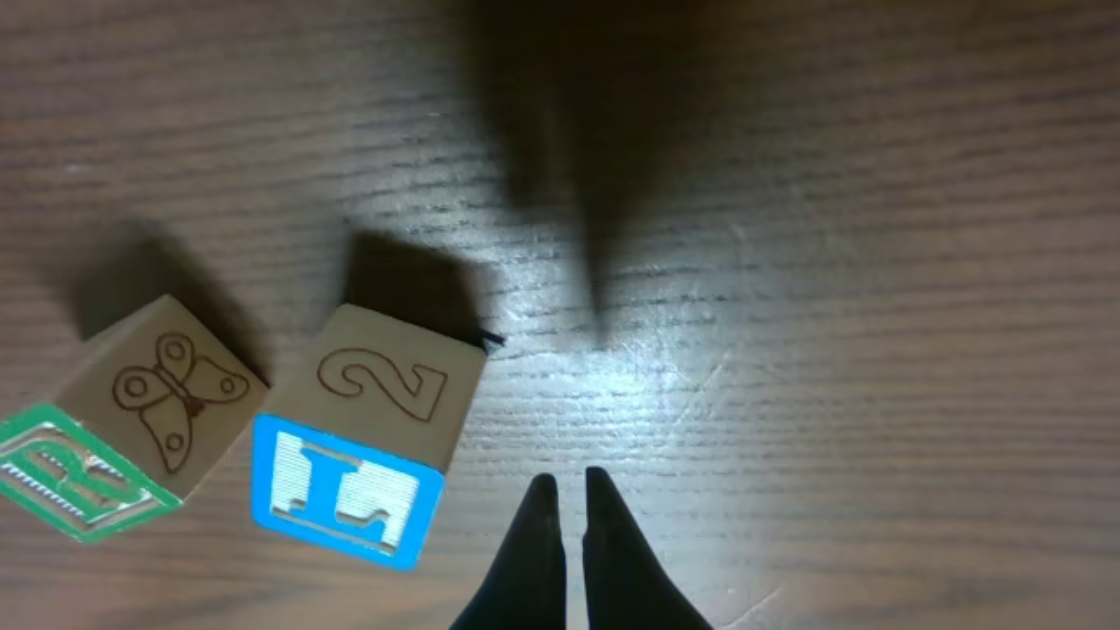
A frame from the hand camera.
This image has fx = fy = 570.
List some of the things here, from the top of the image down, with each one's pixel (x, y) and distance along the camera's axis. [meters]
1. wooden alphabet block: [154, 401], 0.099 m
2. wooden alphabet block: [354, 448], 0.085 m

